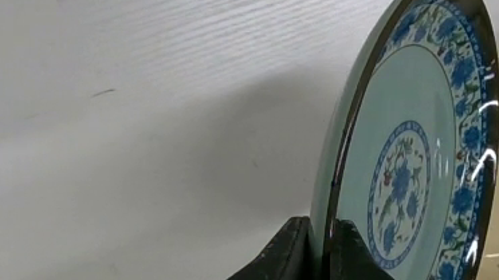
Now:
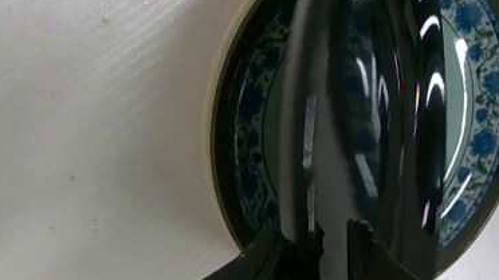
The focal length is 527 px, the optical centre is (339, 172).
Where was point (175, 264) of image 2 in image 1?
hidden
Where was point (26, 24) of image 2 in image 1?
[337, 68]
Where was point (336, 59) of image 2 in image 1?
moved
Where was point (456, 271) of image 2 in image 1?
out of view
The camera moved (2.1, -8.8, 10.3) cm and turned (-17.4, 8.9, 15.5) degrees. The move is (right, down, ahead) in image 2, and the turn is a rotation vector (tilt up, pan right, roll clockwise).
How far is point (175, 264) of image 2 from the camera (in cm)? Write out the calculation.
In image 1: hidden, so can't triangulate
Depth by eye ≈ 19.6 cm
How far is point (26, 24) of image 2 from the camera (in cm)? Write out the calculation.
In image 1: (337, 68)
Lens distortion: small
With the camera's turn undone = (337, 68) rotated by (17.4, -8.9, -15.5) degrees = (194, -100)
Shift in x = 194 - 26 = 168 px
Pixels from centre = 194 - 339 = -145 px
Depth = (focal length × move right - pixels from centre × move ahead) / shift = (527 × 2.1 - (-145) × 10.3) / 168 = (1106.7 - (-1493.5)) / 168 = 2600.2 / 168 = 15.5 cm
